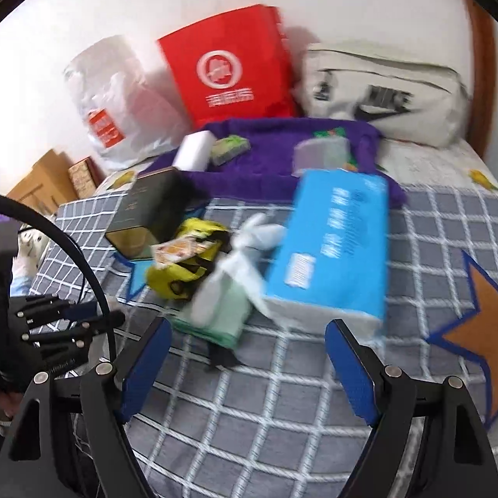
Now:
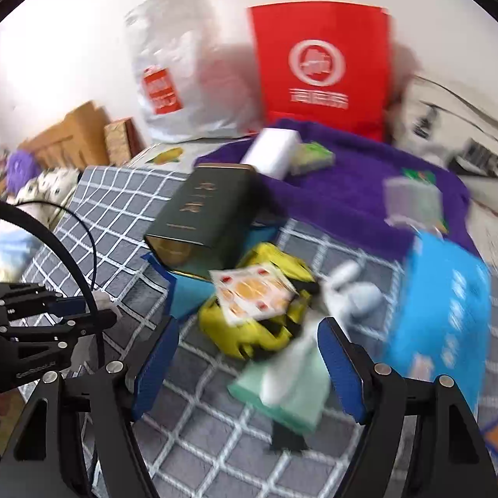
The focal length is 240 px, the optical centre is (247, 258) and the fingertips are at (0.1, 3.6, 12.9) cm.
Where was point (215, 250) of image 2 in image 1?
[151, 231]
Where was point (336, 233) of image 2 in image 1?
[248, 197]
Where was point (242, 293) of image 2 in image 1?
[169, 251]
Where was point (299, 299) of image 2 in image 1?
[210, 245]
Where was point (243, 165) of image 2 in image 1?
[168, 168]
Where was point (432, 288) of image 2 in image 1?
[314, 205]
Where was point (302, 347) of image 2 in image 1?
[216, 278]
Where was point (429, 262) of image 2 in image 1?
[312, 188]
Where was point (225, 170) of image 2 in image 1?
[155, 175]
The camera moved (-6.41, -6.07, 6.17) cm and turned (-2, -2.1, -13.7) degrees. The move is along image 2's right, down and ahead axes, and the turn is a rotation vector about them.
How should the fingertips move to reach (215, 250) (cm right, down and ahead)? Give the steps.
Same point in image 1: (151, 231)
Lens distortion: too large to triangulate
Depth ≈ 19.6 cm
Right of the camera = (x - centre x) * depth / focal length = (215 - 247) * 19.6 / 240 = -2.6 cm
Down from the camera = (y - centre y) * depth / focal length = (250 - 258) * 19.6 / 240 = -0.7 cm
From the fingertips = (right, down, depth) - fingertips = (-2.6, -0.7, 19.6) - (0.1, 3.6, 12.9) = (-2.7, -4.3, 6.7) cm
Would closing now pinch that exact spot? no
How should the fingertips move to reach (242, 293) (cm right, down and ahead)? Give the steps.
Same point in image 1: (169, 251)
Lens distortion: small
Corrected for the turn = (169, 251) rotated by (2, 2.1, 13.7) degrees = (183, 226)
Parallax in y = 226 - 293 = -67 px
Pixels from centre = 226 - 258 = -32 px
Depth = (focal length * move down - pixels from centre * move ahead) / parallax = (240 * (-6.07) - (-32) * 6.17) / (-67) = (-1456.8 - (-197.44)) / (-67) = -1259.36 / (-67) = 18.8 cm
Right of the camera = (x - centre x) * depth / focal length = (242 - 247) * 18.8 / 240 = -0.4 cm
Down from the camera = (y - centre y) * depth / focal length = (293 - 258) * 18.8 / 240 = 2.7 cm
From the fingertips = (right, down, depth) - fingertips = (-0.4, 2.7, 18.8) - (0.1, 3.6, 12.9) = (-0.5, -0.9, 5.9) cm
Would closing now pinch that exact spot? no
